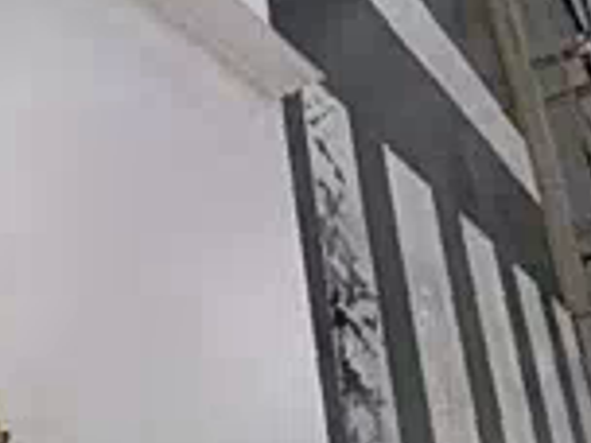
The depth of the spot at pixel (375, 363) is 2.790 metres.
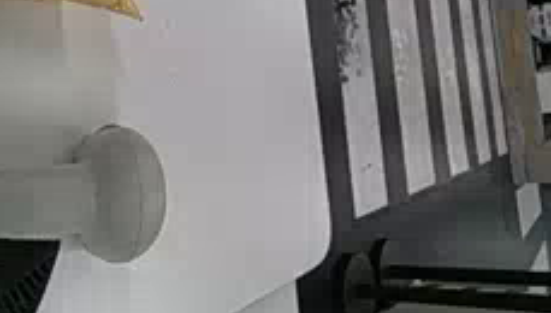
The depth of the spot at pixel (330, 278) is 2.193 metres.
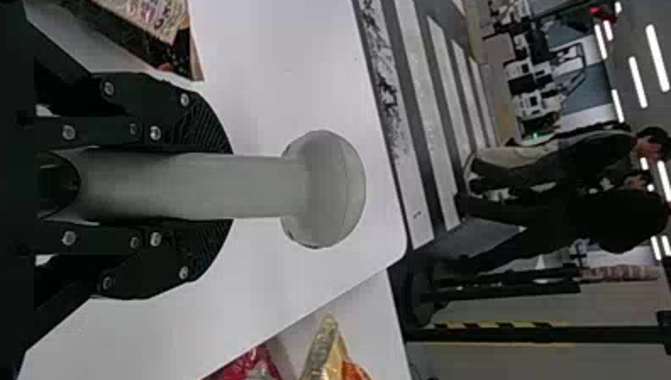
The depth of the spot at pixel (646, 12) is 6.355 metres.
